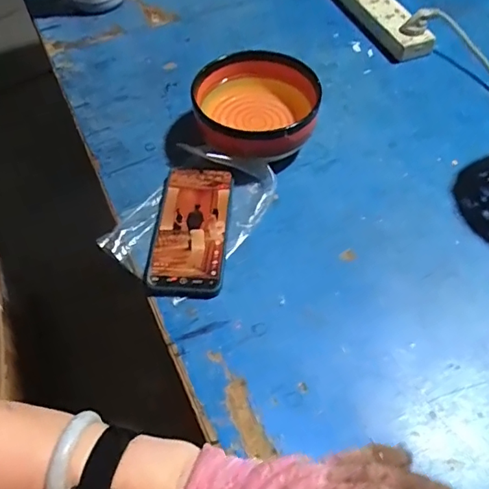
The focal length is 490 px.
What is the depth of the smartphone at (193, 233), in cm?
54.1
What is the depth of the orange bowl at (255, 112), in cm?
58.5
